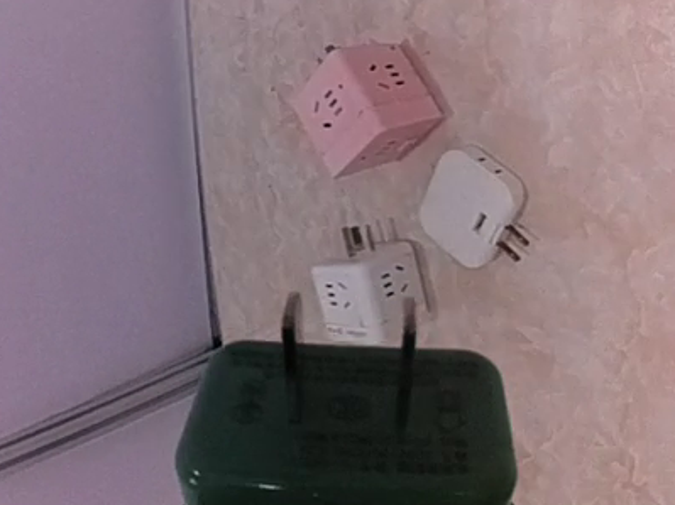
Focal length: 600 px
**Question:** What's the depth to the spot at pixel (633, 75) (mm)?
**Answer:** 265 millimetres.

**Question:** Could you estimate how far the spot at pixel (510, 343) is from the camera (mm)?
**Answer:** 380 millimetres.

**Question:** need distance the spot at pixel (148, 105) to the spot at pixel (633, 75)
Give it in mm.
**Answer:** 482 millimetres.

**Question:** What distance is there between the spot at pixel (156, 495) and the spot at pixel (230, 157) (mm)?
**Answer:** 350 millimetres.

**Question:** Hey, which is nearer the camera, the spot at pixel (156, 495) or the spot at pixel (139, 255)?
**Answer:** The spot at pixel (156, 495).

**Question:** I'm checking: the spot at pixel (230, 157) further than 800 millimetres from the camera?
**Answer:** No.

**Question:** If you stretched a string from the spot at pixel (31, 223) straight to the spot at pixel (510, 343), how long would it be (mm)?
**Answer:** 457 millimetres.

**Question:** Find the depth of the spot at pixel (31, 223). Give it in mm.
**Answer:** 543 millimetres.

